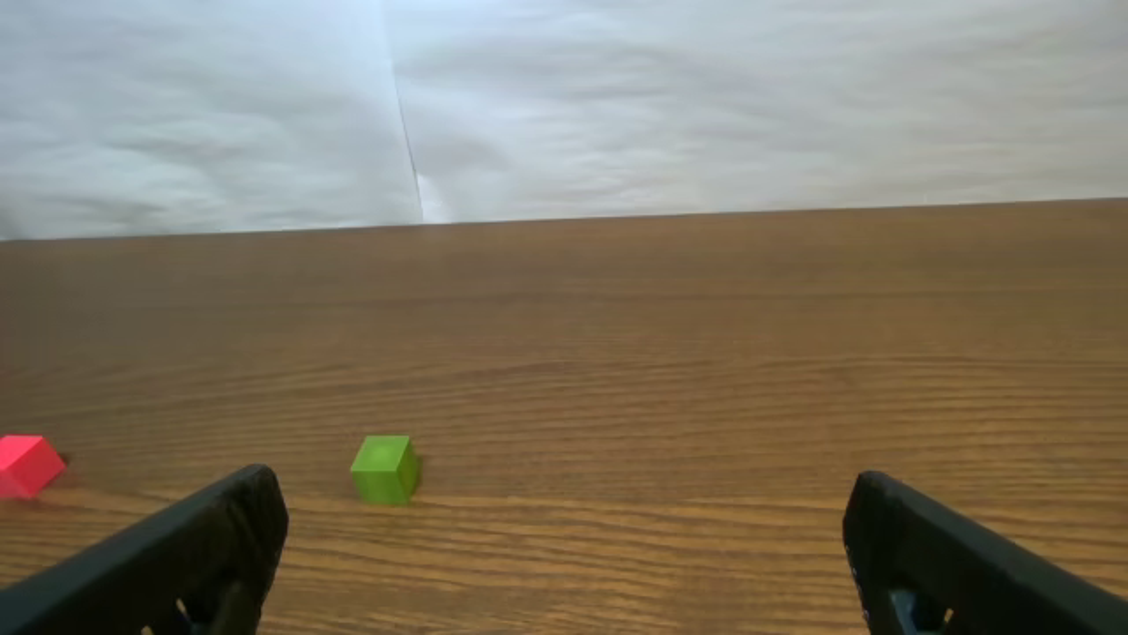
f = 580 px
The estimated width of the green cube @ x=385, y=466 is 3.6 centimeters.
The distance from the green cube @ x=385, y=466 to the red cube @ x=32, y=464 is 22.7 centimeters.
